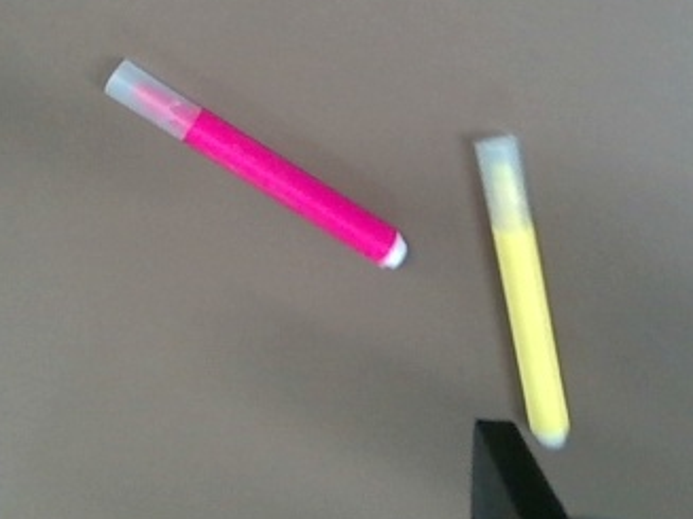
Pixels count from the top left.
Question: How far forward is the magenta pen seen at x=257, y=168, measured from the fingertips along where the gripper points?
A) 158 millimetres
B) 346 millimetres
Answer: A)

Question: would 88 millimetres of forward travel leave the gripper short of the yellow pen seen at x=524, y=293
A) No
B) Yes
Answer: B)

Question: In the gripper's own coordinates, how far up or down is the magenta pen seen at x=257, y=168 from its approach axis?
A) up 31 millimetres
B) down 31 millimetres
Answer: A)

